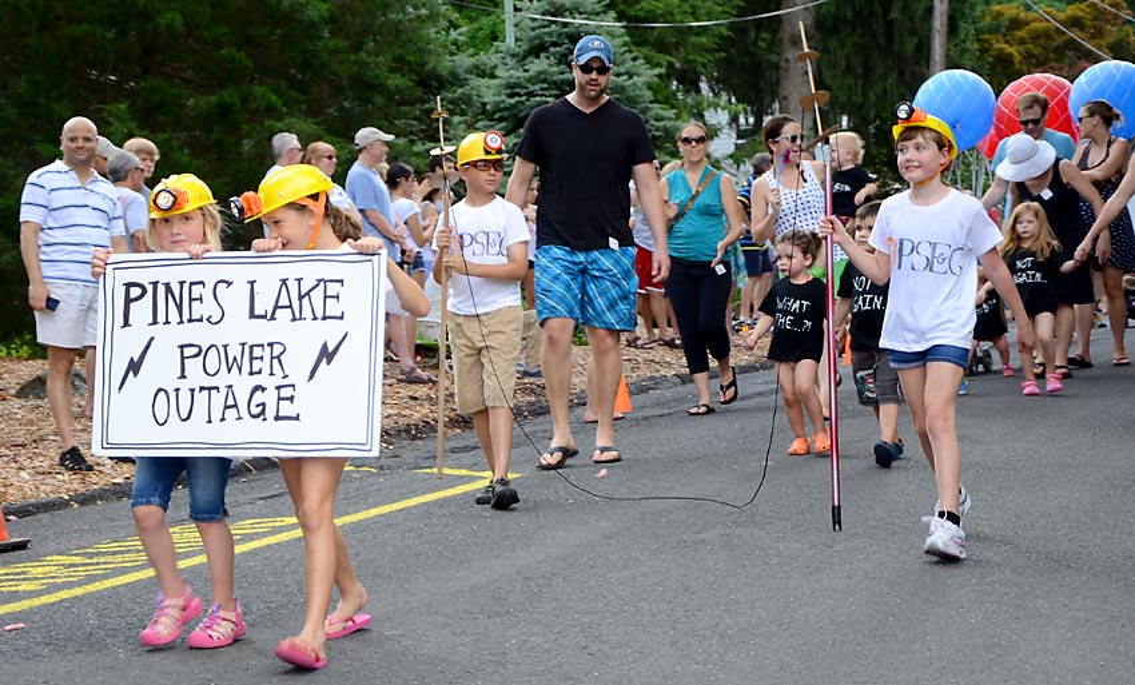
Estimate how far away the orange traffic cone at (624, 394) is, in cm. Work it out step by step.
Edge pixels: (623, 374), (623, 414)
Physical size ≈ 29.5 cm
Size in pixels = 414 - 374 = 40 px
Focal length ≈ 1750 px
Distance from the camera = focal length * physical size / size in pixels = 1750 * 29.5 / 40 = 1290.6 cm
